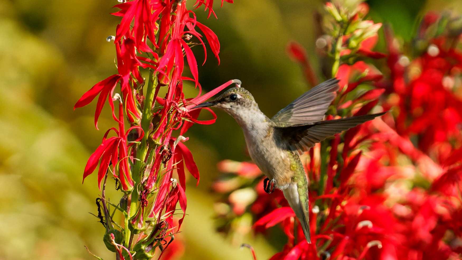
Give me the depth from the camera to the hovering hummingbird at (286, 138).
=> around 26.2 centimeters
